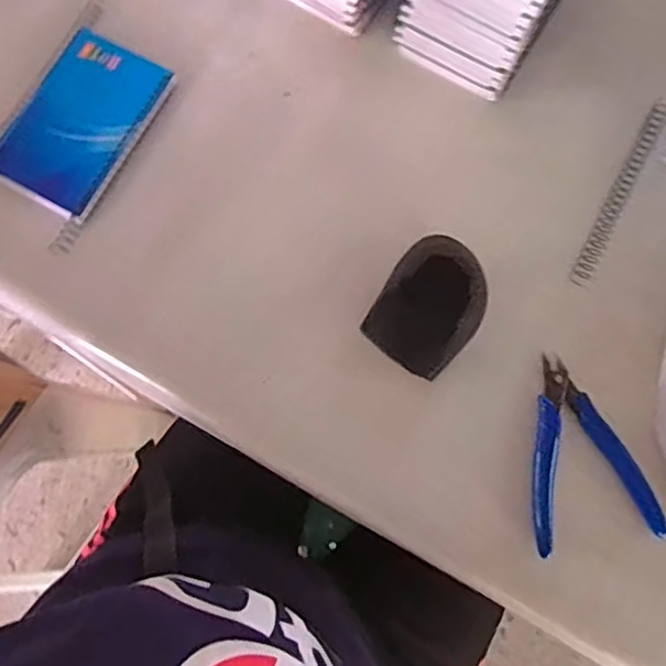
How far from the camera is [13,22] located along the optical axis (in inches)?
19.03

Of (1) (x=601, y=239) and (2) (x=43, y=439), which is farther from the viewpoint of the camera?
(2) (x=43, y=439)

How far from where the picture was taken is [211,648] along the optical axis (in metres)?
0.31

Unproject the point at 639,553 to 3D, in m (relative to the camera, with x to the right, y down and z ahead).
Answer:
(0.188, 0.135, 0.433)

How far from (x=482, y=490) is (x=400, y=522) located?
5.7 centimetres

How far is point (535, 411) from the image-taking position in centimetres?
44.6

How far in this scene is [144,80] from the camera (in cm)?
47.1

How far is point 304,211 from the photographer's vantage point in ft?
1.54

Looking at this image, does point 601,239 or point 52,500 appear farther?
point 52,500

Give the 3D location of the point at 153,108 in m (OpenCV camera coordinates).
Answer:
(-0.132, -0.165, 0.472)

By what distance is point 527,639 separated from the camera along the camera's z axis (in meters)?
1.18

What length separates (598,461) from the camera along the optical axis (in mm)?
444

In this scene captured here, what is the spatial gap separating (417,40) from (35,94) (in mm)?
281

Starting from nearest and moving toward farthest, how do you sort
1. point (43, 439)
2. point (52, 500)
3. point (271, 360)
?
point (271, 360) < point (43, 439) < point (52, 500)

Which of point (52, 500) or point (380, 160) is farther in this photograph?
point (52, 500)

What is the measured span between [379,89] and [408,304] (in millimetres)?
175

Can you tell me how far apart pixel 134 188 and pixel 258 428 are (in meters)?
0.19

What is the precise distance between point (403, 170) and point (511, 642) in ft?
3.19

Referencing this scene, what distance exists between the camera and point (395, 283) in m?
0.44

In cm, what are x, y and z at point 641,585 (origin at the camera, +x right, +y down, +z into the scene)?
(18.8, 15.4, 43.2)

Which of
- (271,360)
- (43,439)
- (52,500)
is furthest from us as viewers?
(52,500)

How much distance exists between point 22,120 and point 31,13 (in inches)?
3.82

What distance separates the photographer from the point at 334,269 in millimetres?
455
